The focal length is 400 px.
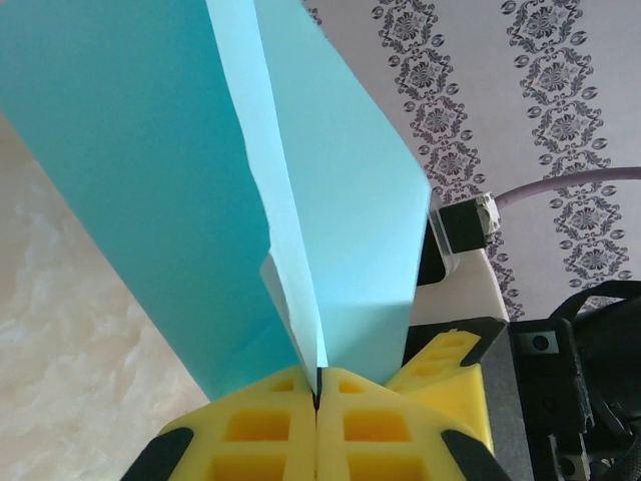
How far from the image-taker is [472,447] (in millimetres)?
59

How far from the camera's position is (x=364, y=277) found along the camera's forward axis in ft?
0.410

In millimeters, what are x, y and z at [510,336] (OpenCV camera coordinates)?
(83, 39, 166)

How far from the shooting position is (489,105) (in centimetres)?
47.8

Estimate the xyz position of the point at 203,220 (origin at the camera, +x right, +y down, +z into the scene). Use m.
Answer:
(-0.031, -0.007, 0.112)

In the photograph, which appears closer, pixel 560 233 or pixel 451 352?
pixel 451 352

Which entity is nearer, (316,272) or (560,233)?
(316,272)

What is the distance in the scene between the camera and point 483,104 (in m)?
0.479

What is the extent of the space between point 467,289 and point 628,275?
44.7 centimetres

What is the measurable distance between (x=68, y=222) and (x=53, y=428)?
132 mm

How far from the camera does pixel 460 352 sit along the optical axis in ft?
0.428

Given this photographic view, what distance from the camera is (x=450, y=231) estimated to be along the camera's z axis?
18.9 cm

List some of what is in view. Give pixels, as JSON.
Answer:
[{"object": "paper", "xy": [151, 150]}]

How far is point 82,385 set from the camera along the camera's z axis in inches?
10.02

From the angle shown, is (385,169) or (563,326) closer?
(385,169)

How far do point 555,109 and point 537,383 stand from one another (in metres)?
0.416

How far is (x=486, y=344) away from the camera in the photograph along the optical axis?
131 millimetres

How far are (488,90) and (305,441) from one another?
0.510 metres
